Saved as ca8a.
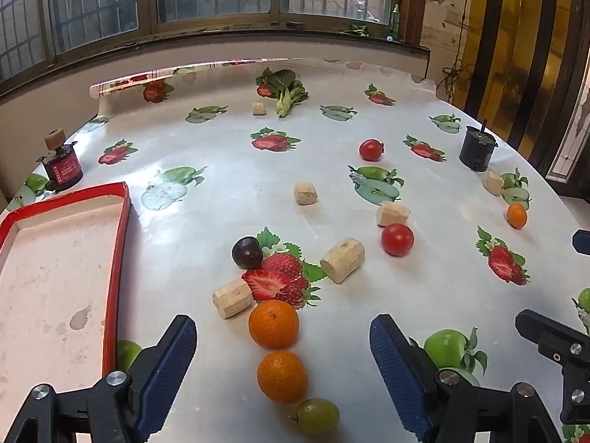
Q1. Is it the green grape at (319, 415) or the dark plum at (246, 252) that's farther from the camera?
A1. the dark plum

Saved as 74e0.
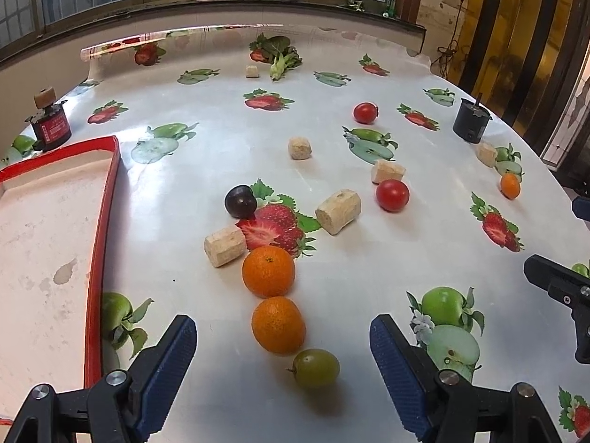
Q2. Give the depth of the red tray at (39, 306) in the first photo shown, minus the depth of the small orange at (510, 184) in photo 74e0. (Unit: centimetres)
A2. -9.5 centimetres

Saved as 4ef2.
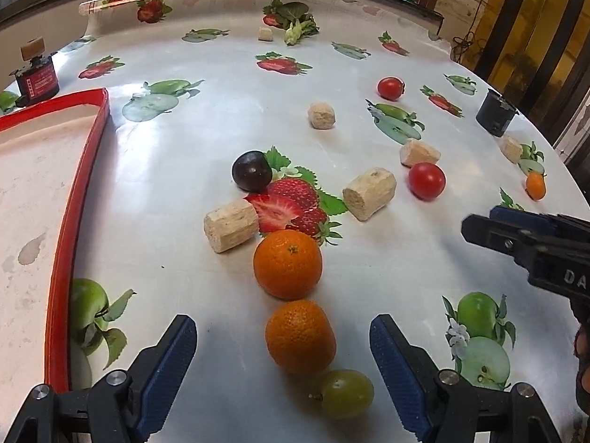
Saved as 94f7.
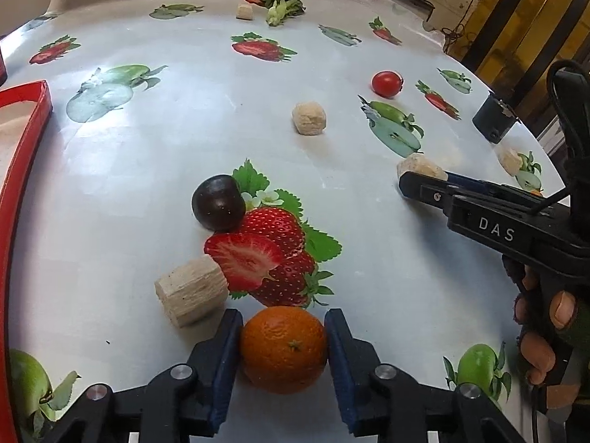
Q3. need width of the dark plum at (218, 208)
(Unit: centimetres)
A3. 2.5 centimetres

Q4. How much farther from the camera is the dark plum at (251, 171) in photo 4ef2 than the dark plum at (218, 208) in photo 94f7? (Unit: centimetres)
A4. 4.9 centimetres

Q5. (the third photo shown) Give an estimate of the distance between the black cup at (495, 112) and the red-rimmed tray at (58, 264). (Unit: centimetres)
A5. 55.1 centimetres

